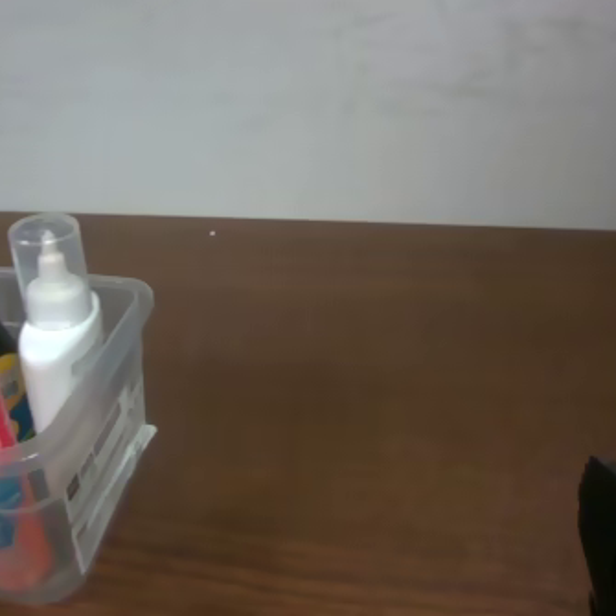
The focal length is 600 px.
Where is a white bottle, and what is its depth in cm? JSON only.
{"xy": [63, 322], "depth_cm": 27.4}
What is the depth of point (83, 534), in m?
0.268
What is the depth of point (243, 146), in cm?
61.3
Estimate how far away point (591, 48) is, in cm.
53.2
